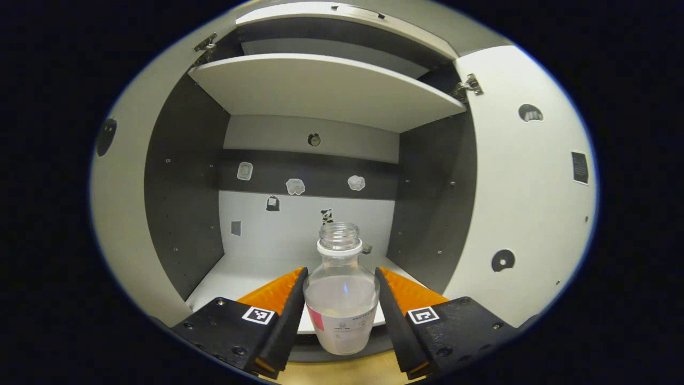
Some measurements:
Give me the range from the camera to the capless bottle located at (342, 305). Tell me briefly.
Somewhere near 9.4 cm.
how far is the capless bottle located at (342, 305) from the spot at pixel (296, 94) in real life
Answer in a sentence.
They're about 37.2 cm apart.
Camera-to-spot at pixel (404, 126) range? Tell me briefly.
Looks like 40.8 cm.
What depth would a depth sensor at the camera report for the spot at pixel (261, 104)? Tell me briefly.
Around 30.8 cm.
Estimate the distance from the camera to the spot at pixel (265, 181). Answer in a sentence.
I'd estimate 40.0 cm.
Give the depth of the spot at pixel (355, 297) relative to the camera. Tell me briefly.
9.8 cm from the camera.
